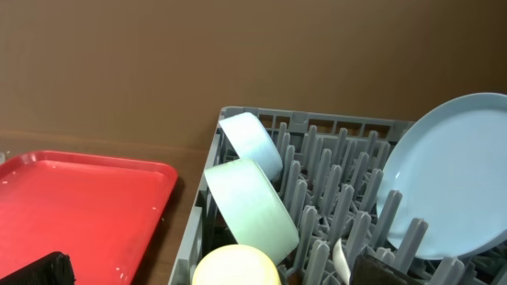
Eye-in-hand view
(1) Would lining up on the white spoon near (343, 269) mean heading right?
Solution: Yes.
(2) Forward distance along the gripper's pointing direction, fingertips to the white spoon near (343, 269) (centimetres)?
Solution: ~14.8 centimetres.
